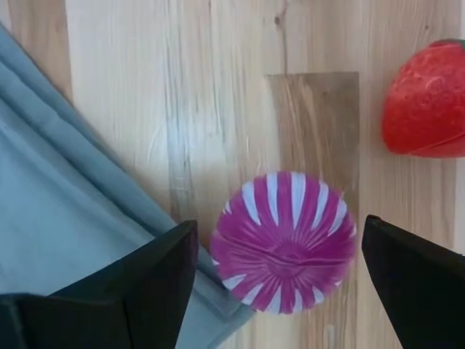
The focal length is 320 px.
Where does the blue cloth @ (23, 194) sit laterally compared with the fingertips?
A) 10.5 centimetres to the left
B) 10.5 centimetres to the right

A) 10.5 centimetres to the left

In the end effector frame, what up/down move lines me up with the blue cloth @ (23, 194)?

0.4 centimetres up

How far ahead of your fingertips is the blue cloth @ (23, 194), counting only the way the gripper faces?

2.3 centimetres

